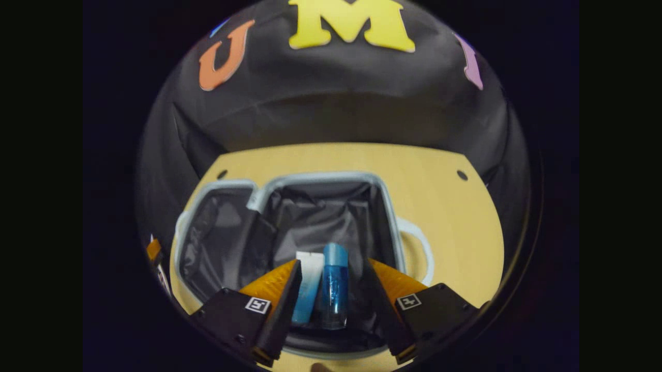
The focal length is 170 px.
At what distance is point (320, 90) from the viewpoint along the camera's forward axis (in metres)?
0.41

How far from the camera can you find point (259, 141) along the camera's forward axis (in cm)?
54.3

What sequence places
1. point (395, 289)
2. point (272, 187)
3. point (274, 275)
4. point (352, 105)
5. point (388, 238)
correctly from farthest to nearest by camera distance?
point (352, 105), point (272, 187), point (388, 238), point (274, 275), point (395, 289)

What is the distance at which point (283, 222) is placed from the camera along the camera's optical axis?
302 millimetres

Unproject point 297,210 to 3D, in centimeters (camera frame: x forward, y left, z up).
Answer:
(32.0, 6.2, -1.9)

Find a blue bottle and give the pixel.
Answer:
(334, 287)

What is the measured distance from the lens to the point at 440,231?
0.972 feet

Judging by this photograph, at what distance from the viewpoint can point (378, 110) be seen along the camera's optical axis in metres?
0.47

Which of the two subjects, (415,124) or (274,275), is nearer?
(274,275)

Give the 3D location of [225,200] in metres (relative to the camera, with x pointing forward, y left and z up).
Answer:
(0.307, 0.216, 0.002)

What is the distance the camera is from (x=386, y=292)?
83 millimetres

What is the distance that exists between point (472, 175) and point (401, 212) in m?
0.35

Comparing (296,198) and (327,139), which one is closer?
(296,198)

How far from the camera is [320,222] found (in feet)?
0.99

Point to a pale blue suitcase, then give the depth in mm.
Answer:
(320,179), 294 mm

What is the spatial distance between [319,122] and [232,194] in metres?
0.38

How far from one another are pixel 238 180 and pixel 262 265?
8.02 inches

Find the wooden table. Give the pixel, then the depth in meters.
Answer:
(444, 222), 0.310 meters

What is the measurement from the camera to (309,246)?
26.9 cm

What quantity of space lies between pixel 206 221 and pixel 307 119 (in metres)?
0.45

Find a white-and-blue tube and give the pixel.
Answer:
(307, 284)
